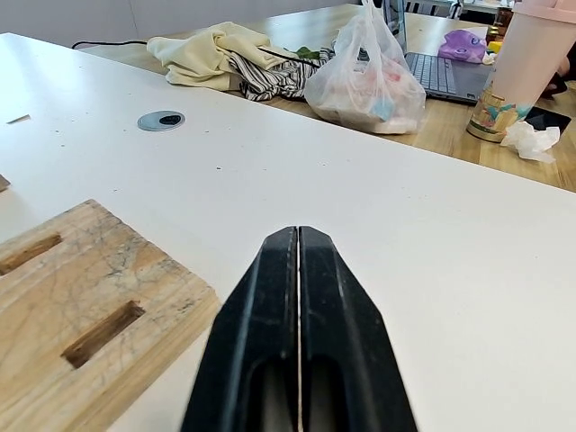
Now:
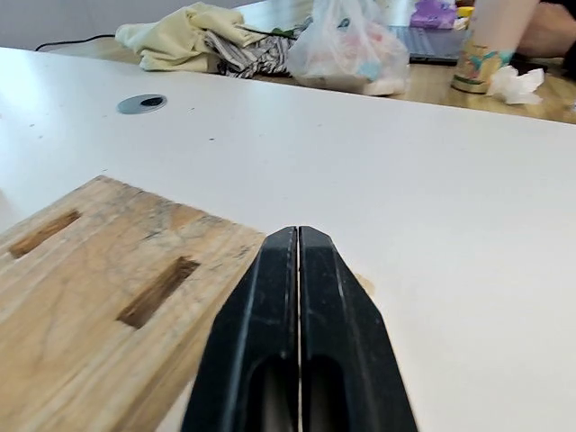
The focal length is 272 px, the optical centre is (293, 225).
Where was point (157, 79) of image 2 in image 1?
[179, 94]
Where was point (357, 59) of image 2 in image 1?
[371, 99]
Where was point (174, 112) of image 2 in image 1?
[189, 133]
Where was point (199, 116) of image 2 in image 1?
[211, 141]
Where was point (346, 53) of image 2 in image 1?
[361, 91]
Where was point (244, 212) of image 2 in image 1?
[231, 253]
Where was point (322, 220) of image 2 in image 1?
hidden
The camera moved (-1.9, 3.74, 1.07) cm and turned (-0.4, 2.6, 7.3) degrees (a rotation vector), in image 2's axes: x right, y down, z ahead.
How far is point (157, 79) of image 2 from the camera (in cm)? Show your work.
Same point in image 1: (179, 94)
Lens distortion: small
With the camera's turn undone = (179, 94) rotated by (0.4, -2.6, -7.3) degrees = (147, 106)
Parallax in y = 106 - 79 = 27 px
Pixels from centre = 106 - 225 = -119 px
Depth = (focal length * move down - pixels from centre * move ahead) / parallax = (272 * 3.74 - (-119) * 1.07) / 27 = (1017.28 - (-127.33)) / 27 = 1144.61 / 27 = 42.4 cm
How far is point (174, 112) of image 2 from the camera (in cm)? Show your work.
Same point in image 1: (189, 133)
Lens distortion: small
With the camera's turn undone = (189, 133) rotated by (0.4, -2.6, -7.3) degrees = (163, 144)
Parallax in y = 144 - 112 = 32 px
Pixels from centre = 144 - 225 = -81 px
Depth = (focal length * move down - pixels from centre * move ahead) / parallax = (272 * 3.74 - (-81) * 1.07) / 32 = (1017.28 - (-86.67)) / 32 = 1103.95 / 32 = 34.5 cm
